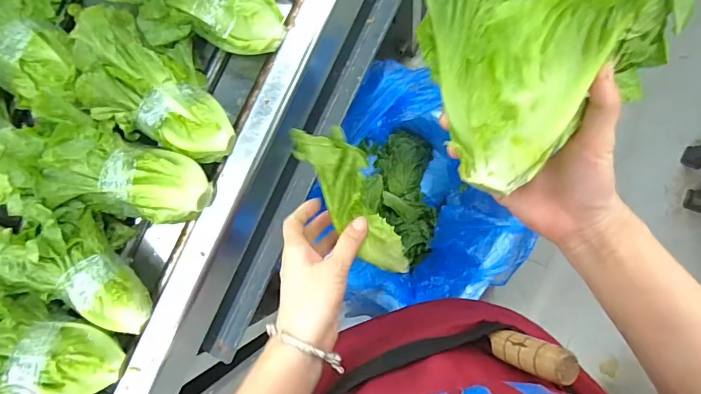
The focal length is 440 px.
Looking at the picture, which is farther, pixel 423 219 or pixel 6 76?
pixel 423 219

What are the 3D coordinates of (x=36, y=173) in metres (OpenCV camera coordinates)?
(-0.340, -0.025, 0.474)

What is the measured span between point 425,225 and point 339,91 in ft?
1.71

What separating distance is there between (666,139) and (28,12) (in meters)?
1.45

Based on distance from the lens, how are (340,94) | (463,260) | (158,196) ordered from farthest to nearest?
1. (463,260)
2. (340,94)
3. (158,196)

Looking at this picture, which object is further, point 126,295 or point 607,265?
point 126,295

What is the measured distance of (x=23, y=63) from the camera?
0.49 meters

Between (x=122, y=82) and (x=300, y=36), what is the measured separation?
0.21 meters

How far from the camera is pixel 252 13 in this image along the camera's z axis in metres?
0.51

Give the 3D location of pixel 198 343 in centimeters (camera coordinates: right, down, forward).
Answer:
(-21.0, 20.3, 60.8)

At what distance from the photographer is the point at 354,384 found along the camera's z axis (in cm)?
32.7

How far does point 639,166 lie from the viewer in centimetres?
125.2

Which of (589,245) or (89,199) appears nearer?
(589,245)

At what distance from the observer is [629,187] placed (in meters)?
1.26

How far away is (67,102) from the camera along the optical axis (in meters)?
0.47

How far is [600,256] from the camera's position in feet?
0.96

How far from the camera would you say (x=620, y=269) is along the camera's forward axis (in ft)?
0.94

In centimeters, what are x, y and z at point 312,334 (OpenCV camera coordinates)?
(-2.7, 9.9, 31.3)

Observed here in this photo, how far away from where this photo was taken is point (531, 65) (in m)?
0.24

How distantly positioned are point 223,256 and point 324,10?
337 millimetres

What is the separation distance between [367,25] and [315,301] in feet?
1.81

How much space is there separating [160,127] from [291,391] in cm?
32.1

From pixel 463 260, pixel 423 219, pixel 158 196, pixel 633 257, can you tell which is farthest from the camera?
pixel 423 219
